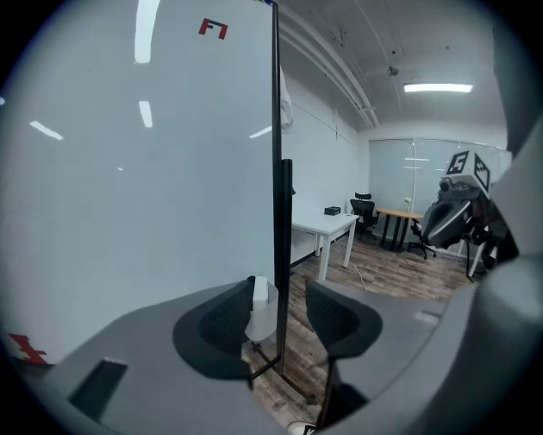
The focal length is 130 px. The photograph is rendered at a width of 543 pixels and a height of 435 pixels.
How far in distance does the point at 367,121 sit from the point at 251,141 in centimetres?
383.4

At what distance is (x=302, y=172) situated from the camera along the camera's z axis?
161.8cm

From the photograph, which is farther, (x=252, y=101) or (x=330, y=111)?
(x=330, y=111)

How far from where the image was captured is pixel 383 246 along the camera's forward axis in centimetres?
224.7

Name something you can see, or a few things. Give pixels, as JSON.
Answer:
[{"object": "whiteboard", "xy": [126, 213]}]

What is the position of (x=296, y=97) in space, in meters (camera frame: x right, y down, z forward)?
(0.317, -1.583, 1.348)

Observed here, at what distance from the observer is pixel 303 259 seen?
6.508 feet

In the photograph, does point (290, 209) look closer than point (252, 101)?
No

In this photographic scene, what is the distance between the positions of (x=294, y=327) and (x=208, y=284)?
45.86 inches

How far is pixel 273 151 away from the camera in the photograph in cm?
21.9

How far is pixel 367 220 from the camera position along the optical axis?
2572 mm

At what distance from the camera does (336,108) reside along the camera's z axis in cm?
201.1

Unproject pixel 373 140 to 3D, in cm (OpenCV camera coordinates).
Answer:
(265.5, -202.6, 257.0)

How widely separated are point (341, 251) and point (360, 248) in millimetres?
508

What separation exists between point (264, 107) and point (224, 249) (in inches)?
9.75

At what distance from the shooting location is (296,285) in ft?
4.829

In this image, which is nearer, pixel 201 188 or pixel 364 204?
pixel 201 188

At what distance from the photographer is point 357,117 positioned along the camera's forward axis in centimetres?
269.1
